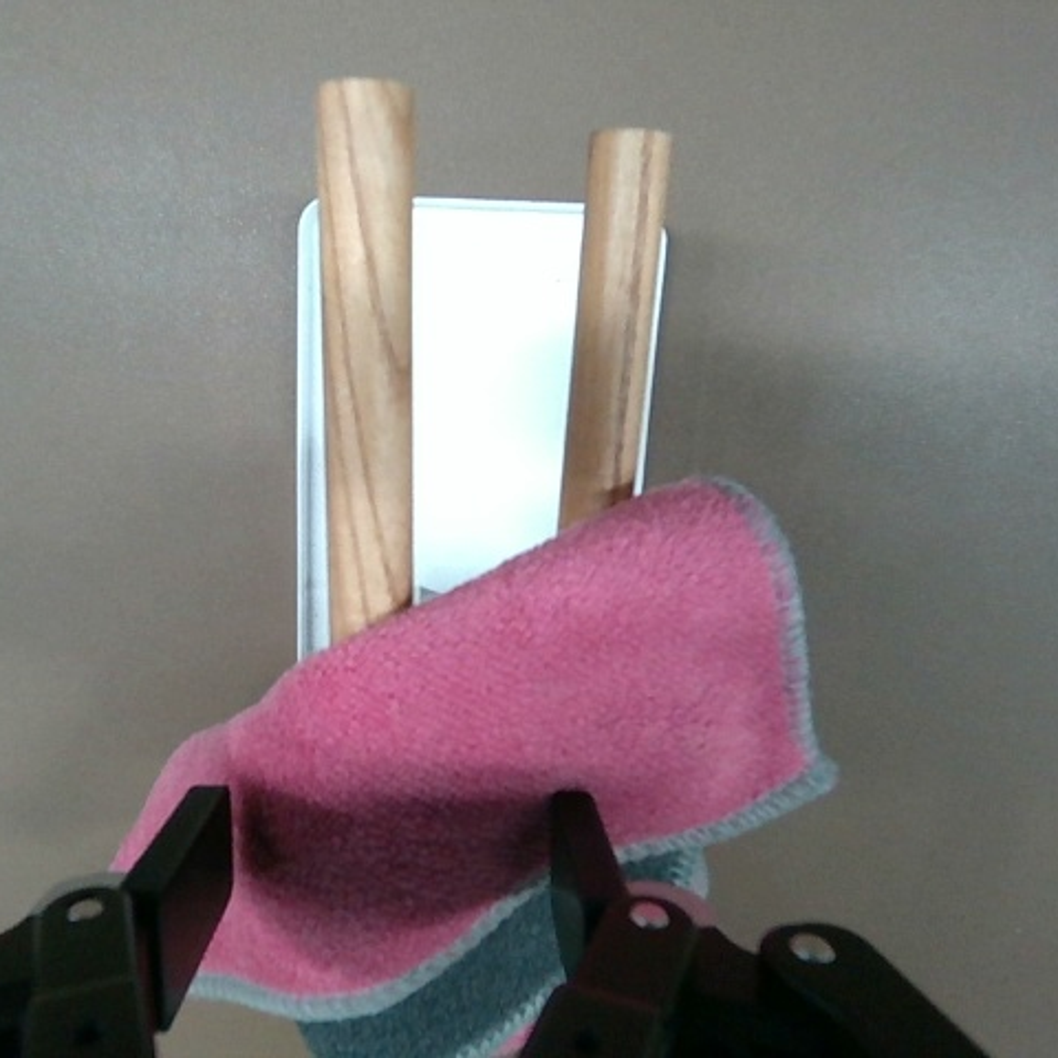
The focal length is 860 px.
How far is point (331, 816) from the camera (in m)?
0.149
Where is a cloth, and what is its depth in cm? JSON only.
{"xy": [569, 660], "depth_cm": 14.8}
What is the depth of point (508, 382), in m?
0.256
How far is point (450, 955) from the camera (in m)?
0.156
